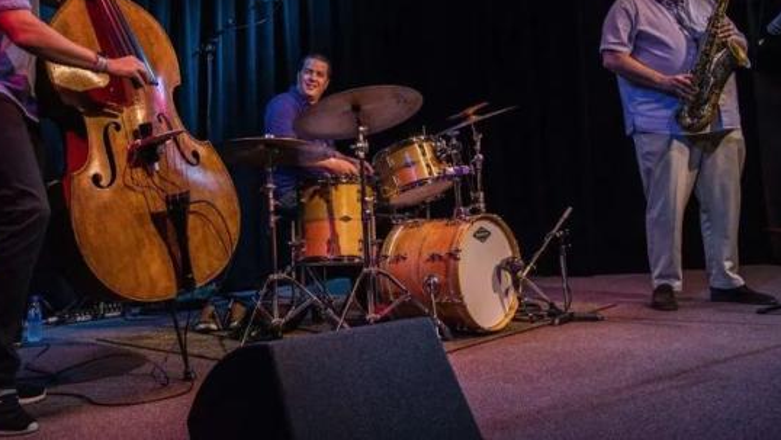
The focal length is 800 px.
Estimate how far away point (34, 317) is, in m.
4.52
